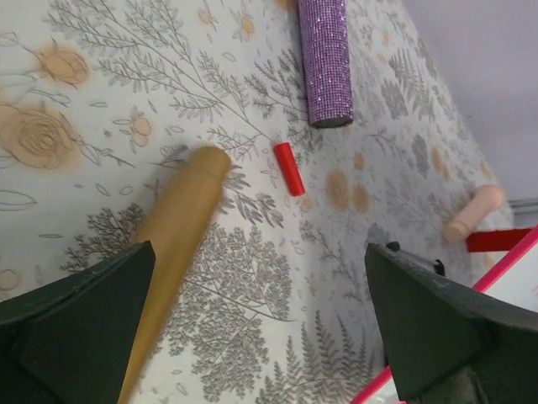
Prompt: Between the purple glittery microphone near (324, 27) and the red marker cap near (282, 149), which sits closer to the tool tip?
Response: the red marker cap

